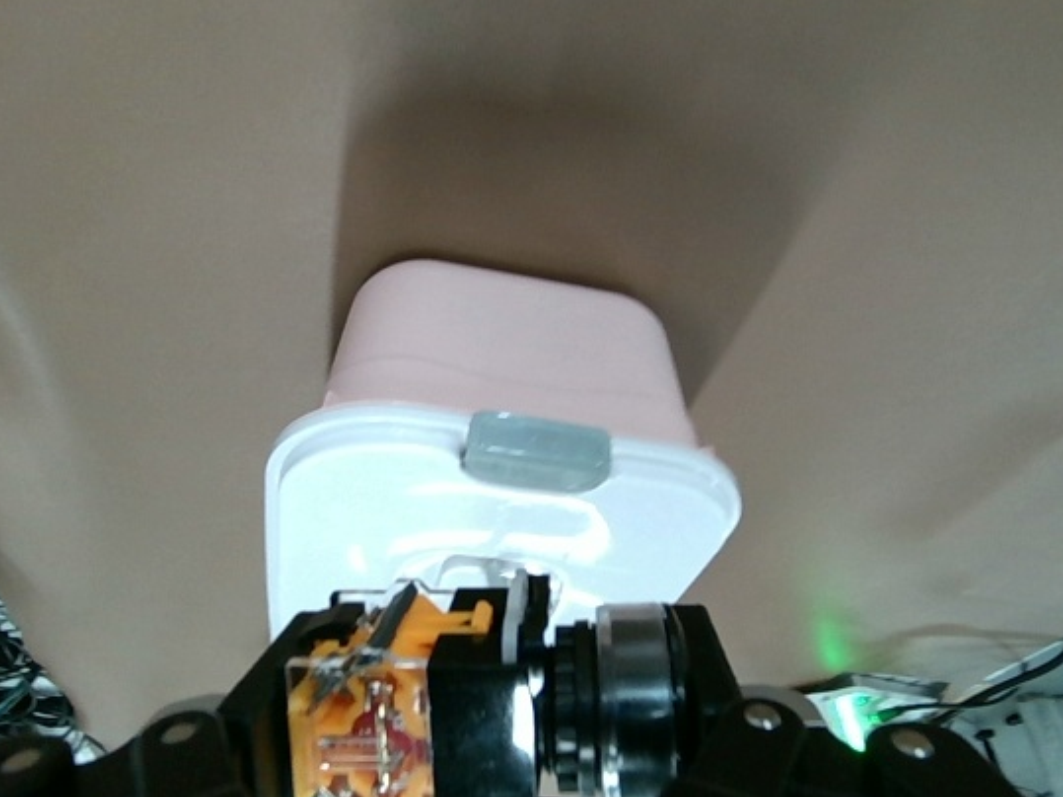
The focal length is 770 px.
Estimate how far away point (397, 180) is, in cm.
41.3
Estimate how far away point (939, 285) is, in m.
0.47
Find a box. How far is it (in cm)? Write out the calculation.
Location: (503, 454)
Edges: (273, 450), (693, 435)
Span in the image = sqrt((693 - 273)^2 + (450 - 435)^2) = 420 px
Actual span ≈ 20.0 cm
Distance from the camera = focal length * actual span / span in the image = 770 * 20.0 / 420 = 36.7 cm
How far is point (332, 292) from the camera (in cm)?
47.5
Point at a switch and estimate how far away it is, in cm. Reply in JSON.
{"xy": [428, 691], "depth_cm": 12.0}
